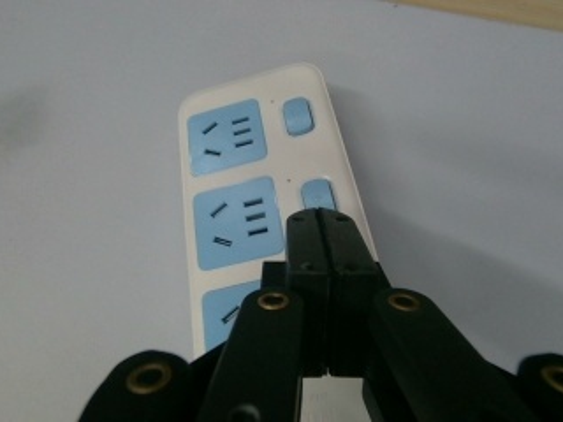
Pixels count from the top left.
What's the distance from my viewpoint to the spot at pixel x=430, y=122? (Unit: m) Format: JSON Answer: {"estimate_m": 0.180}
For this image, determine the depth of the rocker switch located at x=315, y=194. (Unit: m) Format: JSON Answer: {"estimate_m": 0.145}
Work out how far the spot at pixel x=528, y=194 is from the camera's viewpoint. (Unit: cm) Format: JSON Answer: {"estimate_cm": 15.8}
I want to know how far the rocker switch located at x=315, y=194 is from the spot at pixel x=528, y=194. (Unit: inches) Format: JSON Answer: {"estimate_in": 3.5}
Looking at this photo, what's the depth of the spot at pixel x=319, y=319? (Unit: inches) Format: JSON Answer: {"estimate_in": 3.0}
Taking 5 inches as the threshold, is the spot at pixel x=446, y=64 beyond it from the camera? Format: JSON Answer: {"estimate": true}
